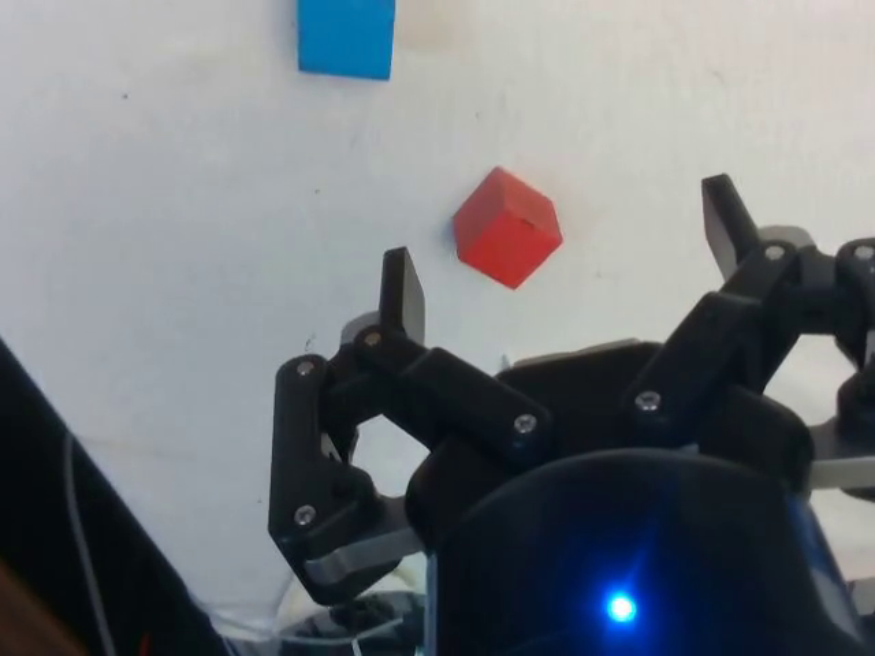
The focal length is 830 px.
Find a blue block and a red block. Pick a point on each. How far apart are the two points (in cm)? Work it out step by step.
Blue block: at (347, 33), depth ≈ 43.5 cm
Red block: at (509, 246), depth ≈ 53.6 cm
Difference in the image plane ≈ 13.5 cm
Depth difference = 53.6 − 43.5 = 10.1 cm
Straight-line distance = √(difference in the image plane² + depth difference²) = √(13.5² + 10.1²) = 16.9 cm
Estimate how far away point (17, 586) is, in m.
0.946
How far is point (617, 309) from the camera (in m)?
0.643
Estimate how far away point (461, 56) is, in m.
0.498
